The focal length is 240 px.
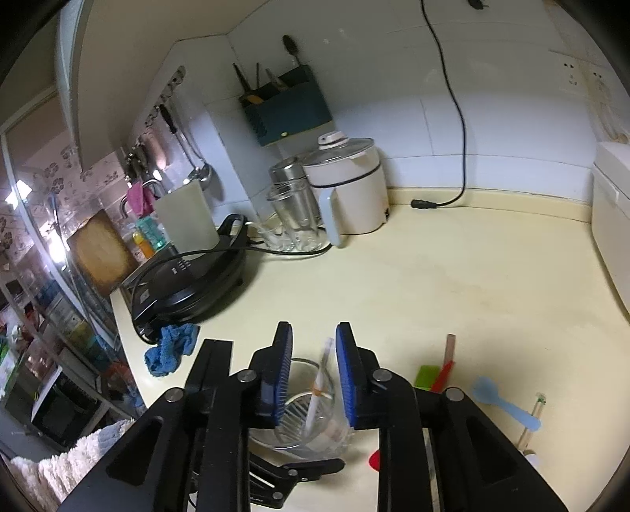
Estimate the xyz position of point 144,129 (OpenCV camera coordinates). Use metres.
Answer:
(-0.698, -0.589, 0.711)

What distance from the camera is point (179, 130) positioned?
595mm

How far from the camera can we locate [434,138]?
42.1cm

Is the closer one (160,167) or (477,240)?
(477,240)

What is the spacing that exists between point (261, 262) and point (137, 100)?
81.0 centimetres

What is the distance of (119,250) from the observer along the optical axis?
104.2 cm

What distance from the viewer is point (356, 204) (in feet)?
1.570

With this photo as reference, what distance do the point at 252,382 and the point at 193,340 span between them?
42.9cm

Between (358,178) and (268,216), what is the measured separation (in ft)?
1.097

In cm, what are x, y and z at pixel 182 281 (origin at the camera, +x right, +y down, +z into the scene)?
(-27.1, 2.3, 46.0)

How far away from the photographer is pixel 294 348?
0.347 metres

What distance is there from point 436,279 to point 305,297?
0.745 feet

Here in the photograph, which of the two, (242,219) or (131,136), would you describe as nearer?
(242,219)

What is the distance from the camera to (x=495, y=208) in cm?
41.7

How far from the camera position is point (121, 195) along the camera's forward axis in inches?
40.88

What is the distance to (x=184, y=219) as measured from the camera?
0.493 meters

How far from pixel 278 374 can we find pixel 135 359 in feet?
1.933

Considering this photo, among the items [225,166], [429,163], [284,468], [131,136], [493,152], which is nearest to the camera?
[284,468]

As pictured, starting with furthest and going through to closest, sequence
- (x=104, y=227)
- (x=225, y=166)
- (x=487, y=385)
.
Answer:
1. (x=104, y=227)
2. (x=225, y=166)
3. (x=487, y=385)

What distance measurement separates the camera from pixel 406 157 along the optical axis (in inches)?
19.38

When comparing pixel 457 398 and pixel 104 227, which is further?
pixel 104 227

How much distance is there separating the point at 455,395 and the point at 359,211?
1.505 feet

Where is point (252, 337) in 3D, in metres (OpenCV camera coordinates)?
(-0.099, 0.114, 0.396)
